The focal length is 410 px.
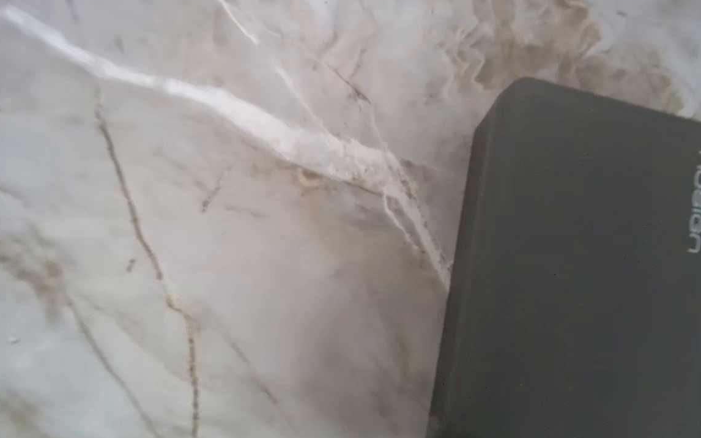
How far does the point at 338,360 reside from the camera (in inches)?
4.70

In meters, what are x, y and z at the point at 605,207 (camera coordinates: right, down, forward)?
(0.067, -0.003, 0.106)

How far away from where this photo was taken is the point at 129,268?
0.399 ft

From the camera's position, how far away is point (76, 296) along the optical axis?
12.0cm

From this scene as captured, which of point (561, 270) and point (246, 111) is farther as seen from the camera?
point (246, 111)

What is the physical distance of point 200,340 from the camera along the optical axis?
11.9cm

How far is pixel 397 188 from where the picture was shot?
0.421 ft

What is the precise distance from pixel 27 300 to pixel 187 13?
9.1 cm

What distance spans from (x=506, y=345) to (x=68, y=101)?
139 millimetres

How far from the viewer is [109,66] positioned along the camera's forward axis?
131 millimetres

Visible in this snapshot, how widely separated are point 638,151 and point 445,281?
0.062 m

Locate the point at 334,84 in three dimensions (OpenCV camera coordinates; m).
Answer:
(-0.005, -0.039, 0.133)

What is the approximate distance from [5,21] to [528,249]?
0.533ft

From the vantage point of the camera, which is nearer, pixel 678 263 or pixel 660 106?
pixel 678 263

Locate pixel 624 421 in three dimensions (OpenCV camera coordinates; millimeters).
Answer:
(67, 46, 95)

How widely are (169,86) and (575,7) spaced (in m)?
0.136

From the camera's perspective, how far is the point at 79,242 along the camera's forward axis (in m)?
0.122

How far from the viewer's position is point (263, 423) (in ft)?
0.381

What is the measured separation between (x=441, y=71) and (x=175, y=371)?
11.8 cm

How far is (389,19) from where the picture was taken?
13.7 centimetres

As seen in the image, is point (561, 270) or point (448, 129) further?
point (448, 129)
